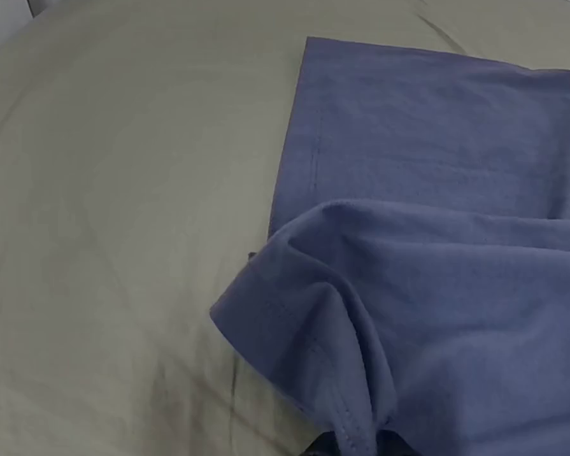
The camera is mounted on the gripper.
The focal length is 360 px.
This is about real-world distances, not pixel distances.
[request] Calculate the distance from the point at (x=568, y=323) to the point at (x=511, y=64).
[reply] Best guess: 25.6 cm.
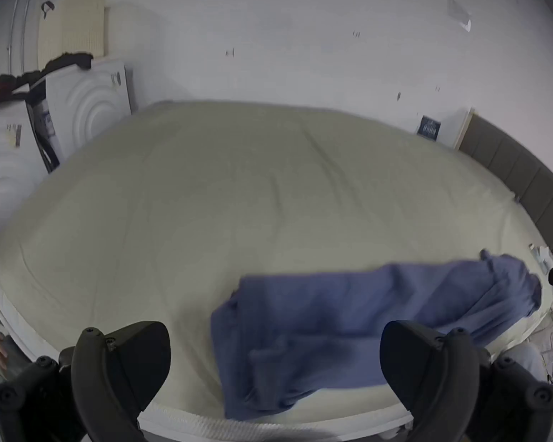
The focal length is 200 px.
[request] Calculate the distance from the point at (x=229, y=127) to the point at (x=402, y=165).
[reply] Best guess: 61.4 cm.
